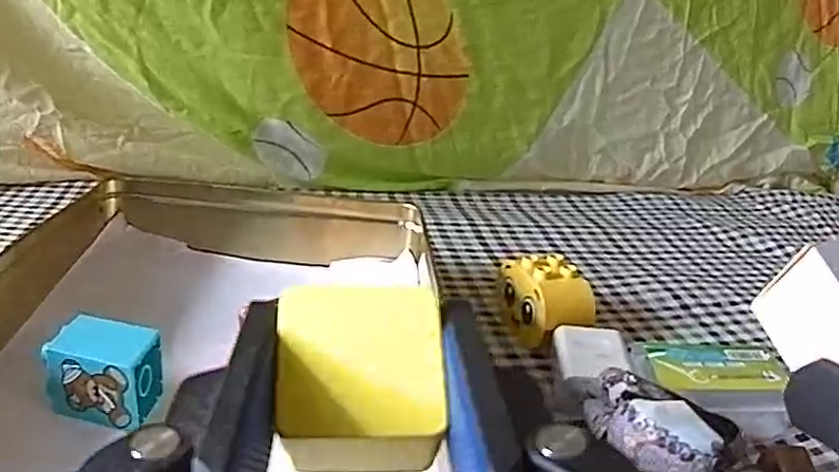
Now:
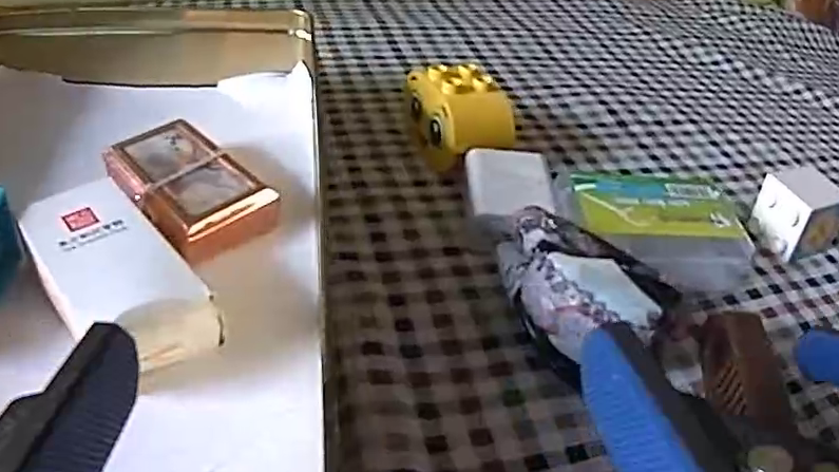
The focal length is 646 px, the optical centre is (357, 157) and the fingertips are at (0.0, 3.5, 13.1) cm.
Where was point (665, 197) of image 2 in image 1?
[724, 361]
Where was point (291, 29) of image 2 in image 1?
[400, 219]
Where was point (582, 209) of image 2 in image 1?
[654, 372]
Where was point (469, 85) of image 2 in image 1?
[556, 272]
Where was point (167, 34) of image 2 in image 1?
[282, 215]
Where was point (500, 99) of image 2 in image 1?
[583, 285]
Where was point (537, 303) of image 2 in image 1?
[621, 441]
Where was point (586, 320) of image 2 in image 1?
[662, 451]
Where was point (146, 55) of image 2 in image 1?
[263, 232]
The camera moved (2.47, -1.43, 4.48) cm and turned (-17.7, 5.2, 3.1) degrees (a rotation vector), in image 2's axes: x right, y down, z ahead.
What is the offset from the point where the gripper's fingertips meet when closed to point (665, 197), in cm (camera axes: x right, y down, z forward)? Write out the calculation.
Same point in image 1: (724, 361)
Lens distortion: too large to triangulate
Estimated depth ≈ 24.3 cm
Right of the camera ≈ 12.6 cm
Down from the camera ≈ 1.7 cm
From the fingertips = (right, down, depth) − fingertips = (12.6, 1.7, 24.3) − (0.0, 3.5, 13.1) = (12.6, -1.8, 11.2) cm
If I closed now, would that point be between the fingertips? no
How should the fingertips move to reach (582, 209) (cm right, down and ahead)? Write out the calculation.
Same point in image 1: (654, 372)
Lens distortion: too large to triangulate
Estimated depth ≈ 23.7 cm
Right of the camera ≈ 8.6 cm
Down from the camera ≈ 2.0 cm
From the fingertips = (right, down, depth) − fingertips = (8.6, 2.0, 23.7) − (0.0, 3.5, 13.1) = (8.6, -1.5, 10.6) cm
If I closed now, would that point be between the fingertips? no
